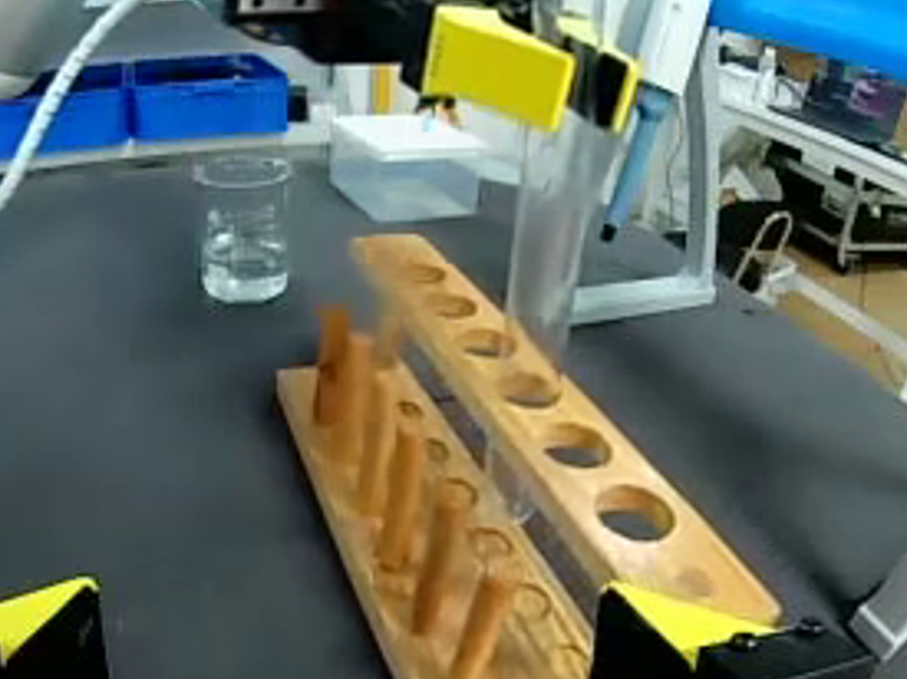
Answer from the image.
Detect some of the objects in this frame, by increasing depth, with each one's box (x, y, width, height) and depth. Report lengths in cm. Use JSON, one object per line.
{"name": "clear glass beaker", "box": [195, 155, 95, 148], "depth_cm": 43.5}
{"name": "blue plastic bin", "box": [132, 56, 158, 86], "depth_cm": 168.3}

